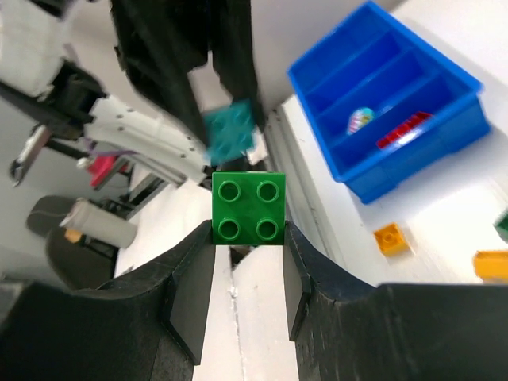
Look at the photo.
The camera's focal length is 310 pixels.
(1) Can you tell me which is farther away, the small green plastic brick near [248, 198] or the bright-blue divided plastic tray near [373, 63]? Use a full sentence.
Solution: Looking at the small green plastic brick near [248, 198] and the bright-blue divided plastic tray near [373, 63], the one further back is the bright-blue divided plastic tray.
(2) Looking at the small green plastic brick near [248, 198], how wide is it? Use a full sentence.
Solution: From the image, the width of the small green plastic brick near [248, 198] is estimated at 3.0 cm.
